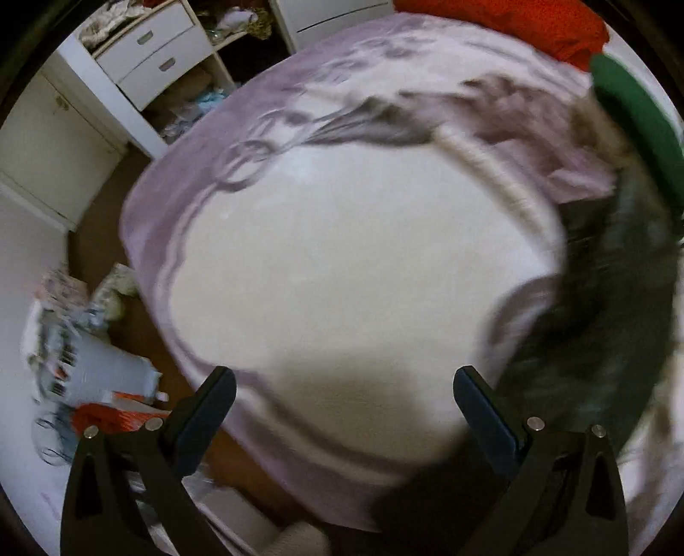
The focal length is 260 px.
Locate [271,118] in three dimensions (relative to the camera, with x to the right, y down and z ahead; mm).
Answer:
(-129, -297, 364)

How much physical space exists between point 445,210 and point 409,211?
3.7 centimetres

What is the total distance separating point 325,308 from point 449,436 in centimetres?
15.9

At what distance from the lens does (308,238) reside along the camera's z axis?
0.258 metres

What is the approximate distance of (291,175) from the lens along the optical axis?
29.2cm

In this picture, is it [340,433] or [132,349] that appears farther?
[132,349]

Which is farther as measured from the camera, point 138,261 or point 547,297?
point 138,261

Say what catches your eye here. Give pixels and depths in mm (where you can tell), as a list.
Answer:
- red cloth (513, 21)
- blanket (321, 256): 248 mm
- green garment (632, 111)

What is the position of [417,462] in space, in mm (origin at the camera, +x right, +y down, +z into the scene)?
(60, 144, 180)

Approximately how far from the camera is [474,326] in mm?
208

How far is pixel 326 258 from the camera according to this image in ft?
0.809

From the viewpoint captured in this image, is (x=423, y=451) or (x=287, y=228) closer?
(x=423, y=451)

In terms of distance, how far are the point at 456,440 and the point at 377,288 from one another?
0.153m

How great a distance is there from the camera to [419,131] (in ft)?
0.942

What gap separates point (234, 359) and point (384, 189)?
9.12 inches

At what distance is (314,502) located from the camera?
0.180 m

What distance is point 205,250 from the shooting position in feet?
0.939

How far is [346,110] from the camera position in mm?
332
